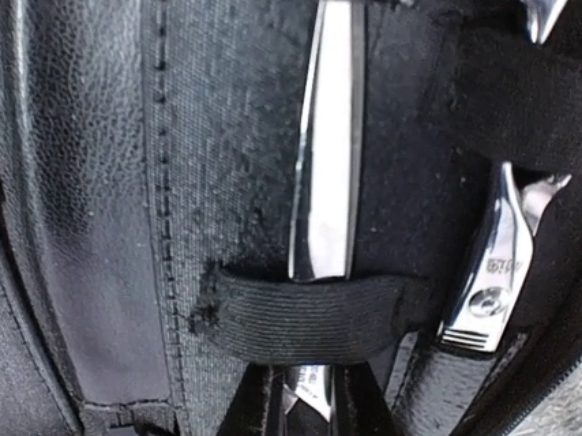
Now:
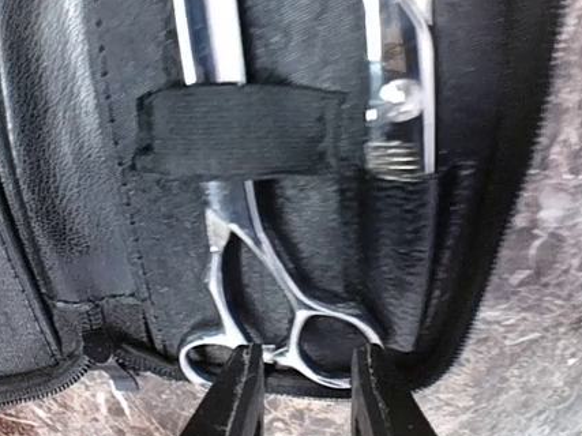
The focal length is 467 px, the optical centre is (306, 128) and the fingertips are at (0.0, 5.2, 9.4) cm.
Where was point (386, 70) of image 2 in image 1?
[483, 280]
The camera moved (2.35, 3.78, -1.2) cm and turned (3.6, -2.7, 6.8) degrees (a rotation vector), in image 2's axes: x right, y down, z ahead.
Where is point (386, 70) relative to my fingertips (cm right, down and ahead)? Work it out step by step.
Same point in image 1: (483, 280)
Lens distortion: noticeable, but triangulation still works here
Corrected for the turn = (483, 280) rotated by (-3.6, 2.7, -6.8) degrees = (532, 292)
Parallax in y = 292 - 70 = 222 px
Pixels from centre = 292 - 128 = 164 px
Depth = (focal length * move down - pixels from centre * move ahead) / parallax = (467 * 3.78 - 164 * (-1.2)) / 222 = (1765.26 - (-196.8)) / 222 = 1962.06 / 222 = 8.8 cm
Right of the camera = (x - centre x) * depth / focal length = (386 - 306) * 8.8 / 467 = 1.5 cm
Down from the camera = (y - centre y) * depth / focal length = (70 - 128) * 8.8 / 467 = -1.1 cm
Offset = (right, down, depth) - fingertips = (1.5, -1.1, 8.8) - (0.0, 5.2, 9.4) = (1.5, -6.3, -0.6) cm
If I closed now, would that point be between the fingertips? no
